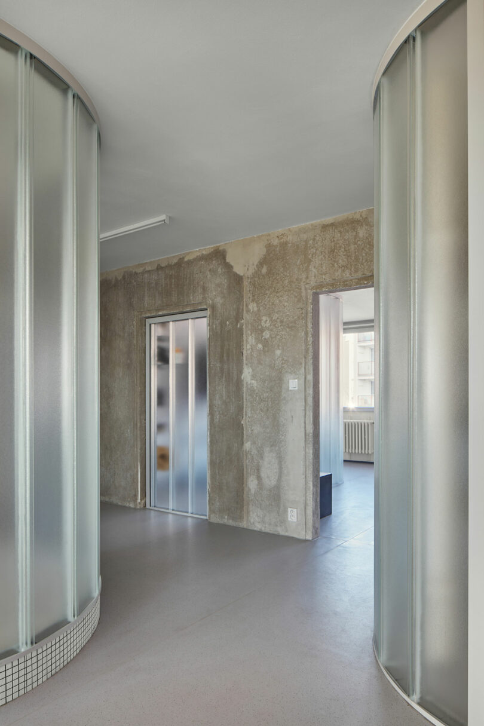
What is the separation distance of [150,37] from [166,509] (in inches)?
192

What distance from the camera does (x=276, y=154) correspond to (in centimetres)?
338

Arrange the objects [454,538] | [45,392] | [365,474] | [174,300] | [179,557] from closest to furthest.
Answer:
[454,538] < [45,392] < [179,557] < [174,300] < [365,474]

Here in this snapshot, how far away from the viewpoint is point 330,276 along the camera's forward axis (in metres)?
4.63

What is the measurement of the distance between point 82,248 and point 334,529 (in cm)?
374

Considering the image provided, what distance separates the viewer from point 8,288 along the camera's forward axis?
7.35 feet

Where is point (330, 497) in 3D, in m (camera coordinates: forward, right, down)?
(5.73, 1.01, 1.54)

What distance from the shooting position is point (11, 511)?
7.28 ft

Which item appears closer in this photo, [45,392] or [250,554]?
[45,392]

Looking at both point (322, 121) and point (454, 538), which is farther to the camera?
point (322, 121)

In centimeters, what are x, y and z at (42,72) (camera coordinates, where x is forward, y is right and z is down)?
(244, -97, -141)

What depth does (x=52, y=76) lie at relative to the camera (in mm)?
2484

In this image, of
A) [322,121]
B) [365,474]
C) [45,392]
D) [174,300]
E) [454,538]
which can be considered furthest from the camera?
[365,474]

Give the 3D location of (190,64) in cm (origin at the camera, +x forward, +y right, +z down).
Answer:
(247, -25, -147)

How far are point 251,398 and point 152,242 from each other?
1.96 metres

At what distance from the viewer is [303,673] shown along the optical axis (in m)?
2.44

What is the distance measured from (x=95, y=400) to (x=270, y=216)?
8.39 ft

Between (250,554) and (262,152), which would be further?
(250,554)

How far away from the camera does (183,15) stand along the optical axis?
84.7 inches

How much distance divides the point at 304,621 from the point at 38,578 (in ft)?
5.19

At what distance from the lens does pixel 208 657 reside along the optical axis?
2590 millimetres

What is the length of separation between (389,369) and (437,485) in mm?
584

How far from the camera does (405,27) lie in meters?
2.21
